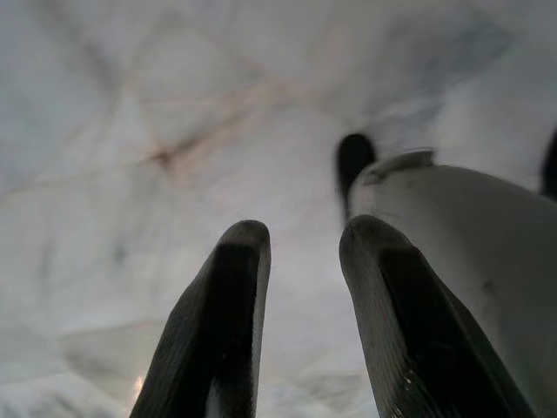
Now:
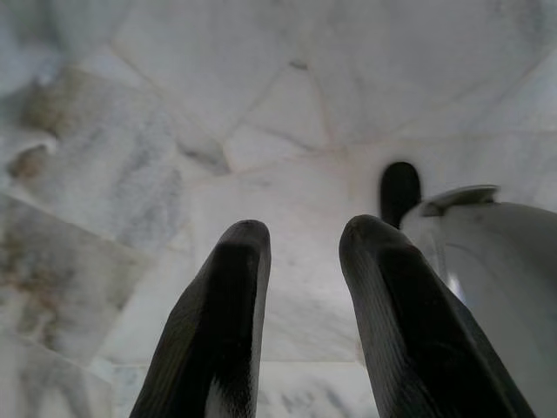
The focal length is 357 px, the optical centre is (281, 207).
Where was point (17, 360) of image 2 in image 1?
out of view
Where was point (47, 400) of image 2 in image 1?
out of view
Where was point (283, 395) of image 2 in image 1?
out of view
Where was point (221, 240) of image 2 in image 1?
on the gripper
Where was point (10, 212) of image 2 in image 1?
out of view
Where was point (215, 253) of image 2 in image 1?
on the gripper
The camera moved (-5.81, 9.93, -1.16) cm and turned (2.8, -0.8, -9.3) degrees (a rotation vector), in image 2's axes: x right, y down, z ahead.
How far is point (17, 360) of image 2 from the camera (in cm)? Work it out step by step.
In image 1: out of view, so can't triangulate
Depth ≈ 89.6 cm
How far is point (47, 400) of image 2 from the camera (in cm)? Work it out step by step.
In image 1: out of view, so can't triangulate
Depth ≈ 89.0 cm
